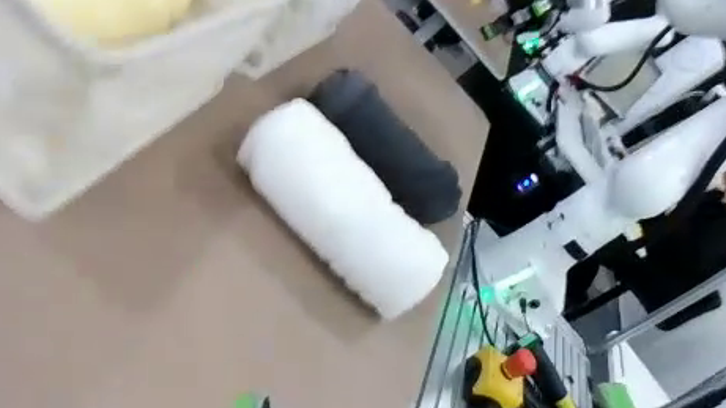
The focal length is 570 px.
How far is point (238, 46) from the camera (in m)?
0.429
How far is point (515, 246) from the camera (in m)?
1.040
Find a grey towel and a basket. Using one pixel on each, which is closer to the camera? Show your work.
Grey towel: at (422, 181), depth ≈ 62.1 cm
Basket: at (59, 109), depth ≈ 26.2 cm
Compare the depths: 26.2 < 62.1
Closer to the camera: basket
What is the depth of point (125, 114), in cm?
31.7
